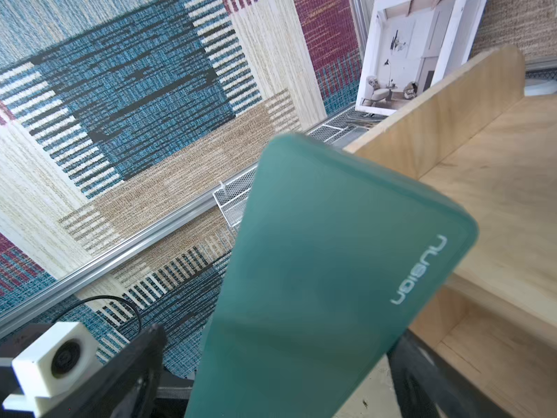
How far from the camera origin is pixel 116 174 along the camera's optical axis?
44.7cm

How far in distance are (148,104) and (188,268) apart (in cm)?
34.4

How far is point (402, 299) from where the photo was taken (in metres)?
0.076

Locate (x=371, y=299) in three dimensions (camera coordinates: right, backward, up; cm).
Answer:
(3.0, -7.7, -2.8)

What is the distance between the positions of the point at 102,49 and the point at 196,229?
0.350 m

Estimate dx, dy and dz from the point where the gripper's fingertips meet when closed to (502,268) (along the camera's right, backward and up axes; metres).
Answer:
(0.110, -0.020, 0.023)

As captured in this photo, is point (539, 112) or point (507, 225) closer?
point (507, 225)

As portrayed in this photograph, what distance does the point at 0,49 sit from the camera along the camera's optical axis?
1.121 feet

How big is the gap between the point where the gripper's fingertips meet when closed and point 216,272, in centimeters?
53.9

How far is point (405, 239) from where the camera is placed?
0.069 metres

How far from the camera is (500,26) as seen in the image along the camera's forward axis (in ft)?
1.197

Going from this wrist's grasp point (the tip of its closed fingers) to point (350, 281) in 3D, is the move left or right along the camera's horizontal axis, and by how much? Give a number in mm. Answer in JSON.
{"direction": "right", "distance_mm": 24}

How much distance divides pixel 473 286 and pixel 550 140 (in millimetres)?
129

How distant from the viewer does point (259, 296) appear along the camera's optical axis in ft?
0.271

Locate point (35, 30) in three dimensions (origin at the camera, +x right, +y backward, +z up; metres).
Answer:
(-0.371, -0.350, 0.253)

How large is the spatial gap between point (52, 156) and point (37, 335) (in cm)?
35.9

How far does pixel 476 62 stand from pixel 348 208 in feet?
0.674

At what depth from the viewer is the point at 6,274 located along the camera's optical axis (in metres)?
0.425

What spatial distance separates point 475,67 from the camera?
0.181 metres

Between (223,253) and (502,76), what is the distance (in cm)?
55.2

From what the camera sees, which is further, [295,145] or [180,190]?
[180,190]

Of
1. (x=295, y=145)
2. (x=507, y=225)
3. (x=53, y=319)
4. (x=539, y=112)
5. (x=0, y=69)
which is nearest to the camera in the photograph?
(x=295, y=145)

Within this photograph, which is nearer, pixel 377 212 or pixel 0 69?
pixel 377 212

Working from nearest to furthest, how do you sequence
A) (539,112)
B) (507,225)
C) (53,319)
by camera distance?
(507,225)
(539,112)
(53,319)

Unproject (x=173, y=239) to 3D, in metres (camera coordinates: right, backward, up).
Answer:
(-0.240, -0.531, -0.065)

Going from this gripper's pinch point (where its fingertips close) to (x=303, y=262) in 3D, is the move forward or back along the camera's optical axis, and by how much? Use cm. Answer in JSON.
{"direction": "back", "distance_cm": 1.9}

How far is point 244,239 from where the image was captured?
0.251 ft
